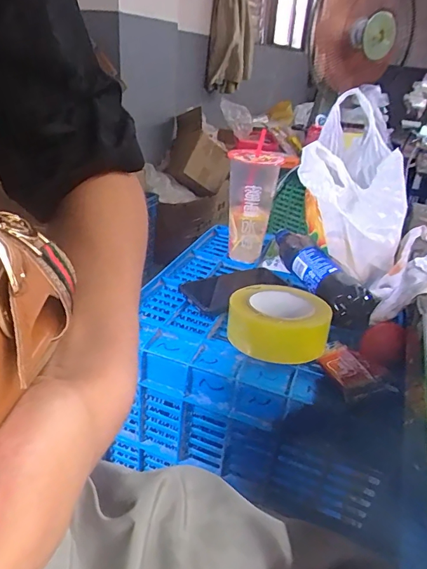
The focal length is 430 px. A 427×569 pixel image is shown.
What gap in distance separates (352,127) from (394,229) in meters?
0.781

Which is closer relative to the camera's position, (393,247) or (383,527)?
(383,527)

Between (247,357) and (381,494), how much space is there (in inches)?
7.94

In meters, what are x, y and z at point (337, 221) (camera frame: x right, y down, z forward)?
(0.184, -0.093, 0.637)

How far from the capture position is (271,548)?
0.292m

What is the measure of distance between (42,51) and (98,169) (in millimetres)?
82

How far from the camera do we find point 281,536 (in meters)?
0.300

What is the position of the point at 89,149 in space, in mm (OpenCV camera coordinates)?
(-82, -90, 283)

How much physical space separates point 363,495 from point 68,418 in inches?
16.65

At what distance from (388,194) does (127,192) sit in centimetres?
51.0

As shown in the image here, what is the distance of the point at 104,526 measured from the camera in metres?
0.277

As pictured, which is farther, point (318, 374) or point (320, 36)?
point (320, 36)

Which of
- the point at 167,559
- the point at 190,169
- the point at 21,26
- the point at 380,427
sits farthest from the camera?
the point at 190,169

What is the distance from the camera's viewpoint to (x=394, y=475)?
43.8 centimetres

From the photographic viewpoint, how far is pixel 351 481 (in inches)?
18.38

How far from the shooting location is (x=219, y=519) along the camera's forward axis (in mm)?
314

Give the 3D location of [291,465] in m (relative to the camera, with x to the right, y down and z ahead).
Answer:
(0.090, 0.206, 0.488)

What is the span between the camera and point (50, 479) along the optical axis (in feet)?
0.446

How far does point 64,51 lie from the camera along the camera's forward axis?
23.0 centimetres

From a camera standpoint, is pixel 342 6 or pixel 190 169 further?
pixel 190 169

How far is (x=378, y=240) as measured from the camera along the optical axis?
63.0cm

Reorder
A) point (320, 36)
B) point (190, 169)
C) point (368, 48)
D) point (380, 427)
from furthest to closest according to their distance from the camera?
point (190, 169)
point (320, 36)
point (368, 48)
point (380, 427)

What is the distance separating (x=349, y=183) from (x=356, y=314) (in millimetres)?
234
